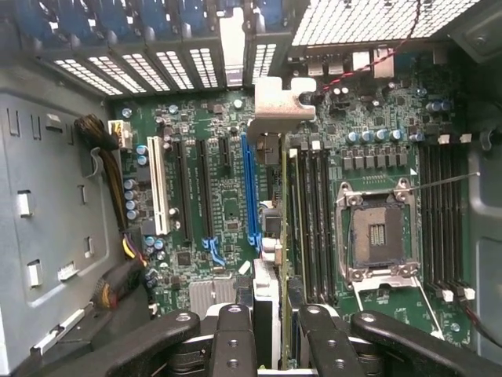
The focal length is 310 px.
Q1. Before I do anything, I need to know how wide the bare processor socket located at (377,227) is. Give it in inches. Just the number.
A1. 2.9

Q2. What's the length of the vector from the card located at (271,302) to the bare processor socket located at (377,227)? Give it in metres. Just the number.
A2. 0.200

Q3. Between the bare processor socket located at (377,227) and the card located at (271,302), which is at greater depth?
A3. bare processor socket

